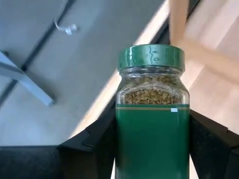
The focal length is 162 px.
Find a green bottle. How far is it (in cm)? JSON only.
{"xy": [152, 114], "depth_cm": 8.4}
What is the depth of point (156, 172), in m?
0.082
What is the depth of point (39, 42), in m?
1.325
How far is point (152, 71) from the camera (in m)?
0.088
